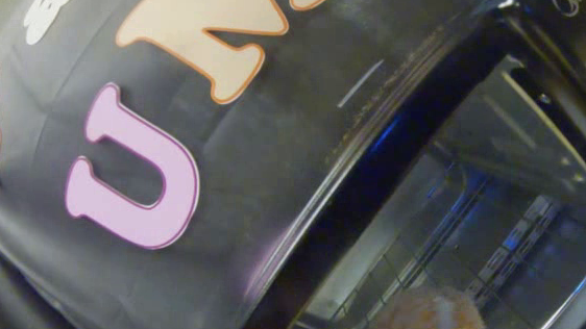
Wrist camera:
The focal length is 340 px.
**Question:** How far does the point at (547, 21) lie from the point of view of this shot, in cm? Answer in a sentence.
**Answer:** The camera sees the point at (547, 21) at a depth of 7.8 centimeters.

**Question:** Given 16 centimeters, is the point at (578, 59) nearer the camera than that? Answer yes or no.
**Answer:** Yes.

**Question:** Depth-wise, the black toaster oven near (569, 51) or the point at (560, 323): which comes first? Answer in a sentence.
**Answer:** Between the black toaster oven near (569, 51) and the point at (560, 323), the one closer to the camera is the black toaster oven near (569, 51).

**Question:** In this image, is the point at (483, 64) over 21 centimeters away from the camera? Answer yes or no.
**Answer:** No.

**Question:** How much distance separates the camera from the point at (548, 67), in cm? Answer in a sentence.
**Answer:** From the viewpoint of this photo, the point at (548, 67) is 8.5 centimeters away.

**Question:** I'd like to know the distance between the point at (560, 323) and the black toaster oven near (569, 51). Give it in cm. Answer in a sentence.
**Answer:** As the crow flies, the point at (560, 323) to the black toaster oven near (569, 51) is 16.2 centimeters.

